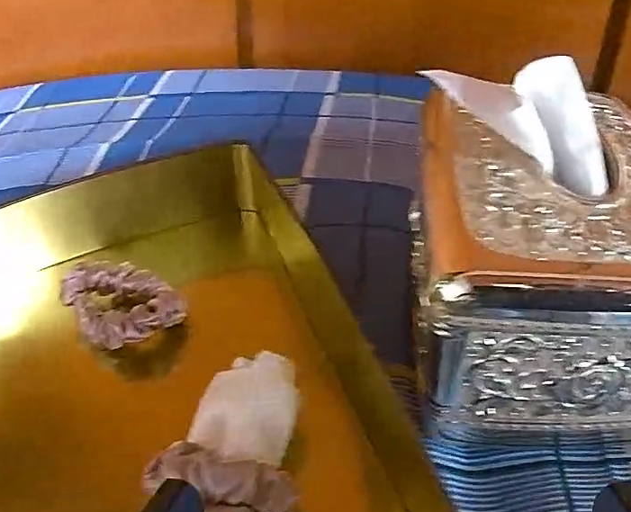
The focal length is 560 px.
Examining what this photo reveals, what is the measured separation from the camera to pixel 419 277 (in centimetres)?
21.7

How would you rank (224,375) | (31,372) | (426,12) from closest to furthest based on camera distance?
(224,375) → (31,372) → (426,12)

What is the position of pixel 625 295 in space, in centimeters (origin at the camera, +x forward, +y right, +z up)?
(15.6, 9.8, -1.1)

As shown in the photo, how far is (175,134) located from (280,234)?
196 millimetres

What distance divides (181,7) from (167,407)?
0.451 metres

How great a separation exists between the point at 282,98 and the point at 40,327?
296 millimetres

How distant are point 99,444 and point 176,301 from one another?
8.2 centimetres

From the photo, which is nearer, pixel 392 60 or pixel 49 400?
pixel 49 400

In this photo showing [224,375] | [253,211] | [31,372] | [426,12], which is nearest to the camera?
[224,375]

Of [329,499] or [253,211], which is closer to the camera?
[329,499]

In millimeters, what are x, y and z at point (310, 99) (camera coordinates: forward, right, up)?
(484, -7, 141)

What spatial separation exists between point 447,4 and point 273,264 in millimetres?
356

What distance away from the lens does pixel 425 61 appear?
548 millimetres

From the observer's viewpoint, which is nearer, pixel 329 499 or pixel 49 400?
pixel 329 499

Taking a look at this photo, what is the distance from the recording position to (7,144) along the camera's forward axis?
46.6 cm

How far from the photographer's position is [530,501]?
194 millimetres

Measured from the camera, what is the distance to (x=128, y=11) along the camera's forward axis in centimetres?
54.1

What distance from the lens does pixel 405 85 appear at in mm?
519

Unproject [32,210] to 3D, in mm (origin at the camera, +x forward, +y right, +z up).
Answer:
(302, -170, 32)

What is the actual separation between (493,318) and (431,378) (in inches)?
1.62

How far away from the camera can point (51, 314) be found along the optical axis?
29.2 centimetres

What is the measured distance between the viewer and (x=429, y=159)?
23.6 cm

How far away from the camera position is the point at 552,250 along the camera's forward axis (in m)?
0.167
